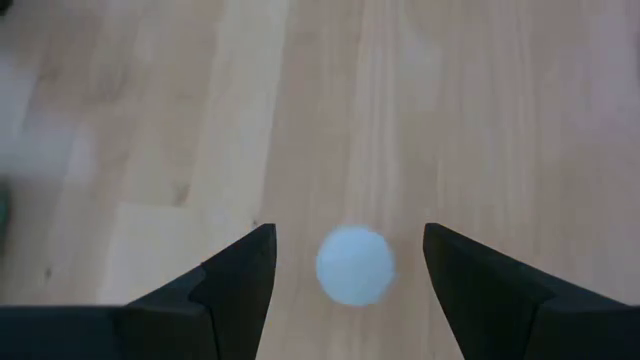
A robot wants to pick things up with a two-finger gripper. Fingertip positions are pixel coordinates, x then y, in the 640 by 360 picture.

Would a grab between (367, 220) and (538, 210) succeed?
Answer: No

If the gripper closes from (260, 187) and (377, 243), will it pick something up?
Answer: No

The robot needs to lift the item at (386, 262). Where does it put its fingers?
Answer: [[336, 210], [386, 319]]

